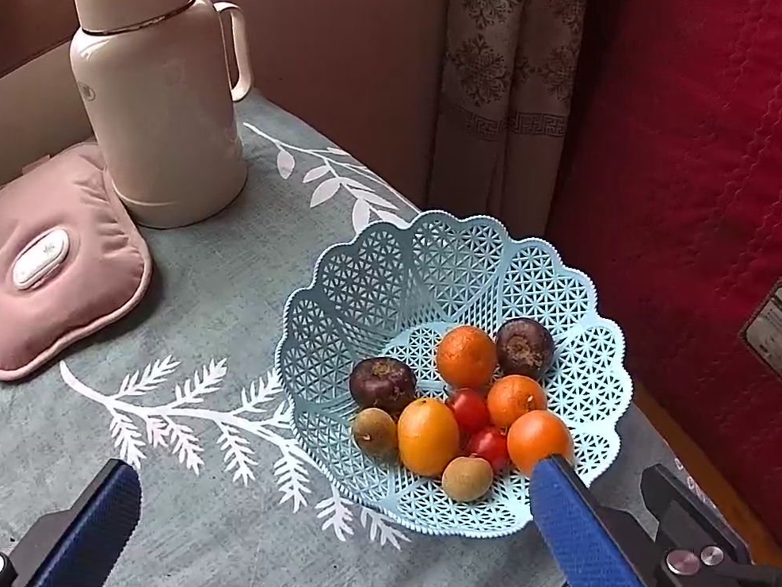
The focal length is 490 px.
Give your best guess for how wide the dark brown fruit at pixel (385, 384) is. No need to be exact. 4 cm wide.
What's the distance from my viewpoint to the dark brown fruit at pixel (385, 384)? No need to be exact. Depth: 29 cm.
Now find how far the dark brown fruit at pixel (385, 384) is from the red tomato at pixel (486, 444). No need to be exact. About 7 cm, straight-line.
